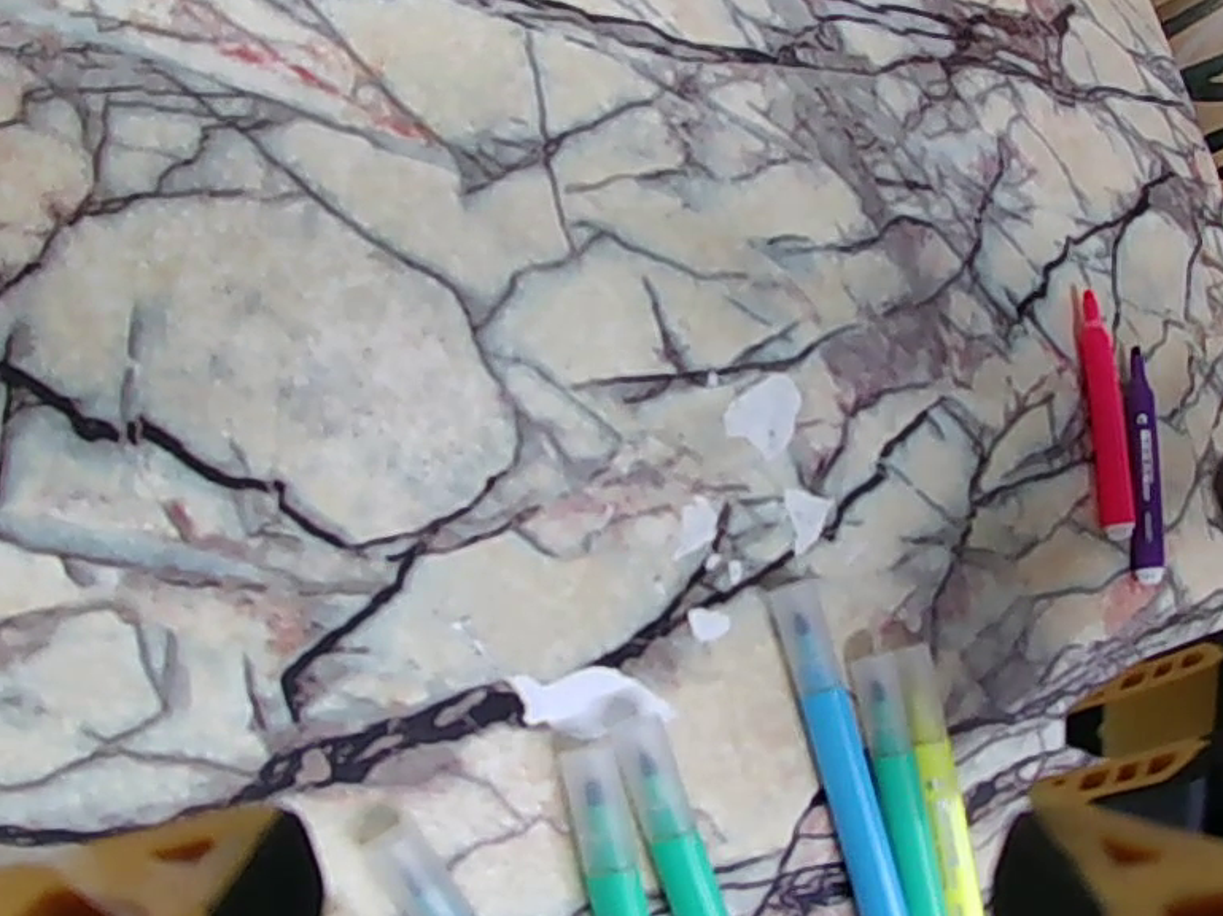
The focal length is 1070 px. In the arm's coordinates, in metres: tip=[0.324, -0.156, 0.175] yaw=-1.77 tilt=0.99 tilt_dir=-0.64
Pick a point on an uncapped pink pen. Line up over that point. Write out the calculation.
Uncapped pink pen: pixel (1101, 434)
Going straight down, the gripper lands at: (224, 765)
Error right in the picture ≈ 0.371 m
Error up in the picture ≈ 0.138 m
Picture right, in the arm's axes = (cos(yaw), sin(yaw)) = (cos(-1.77), sin(-1.77)) = (-0.198, -0.980)
Picture up, in the arm's axes = (-sin(yaw), cos(yaw)) = (0.980, -0.198)
Move = error right × picture right + error up × picture up = 0.371 × (-0.198, -0.980) + 0.138 × (0.980, -0.198) = (0.062, -0.391) m
Goal = tip + move = (0.324, -0.156) + (0.062, -0.391) = (0.386, -0.547) m
Length of the move = √(0.062² + (-0.391)²) = 0.396 m
Already lined up (within 0.02 m)? 0.396 ≥ 0.02, so no
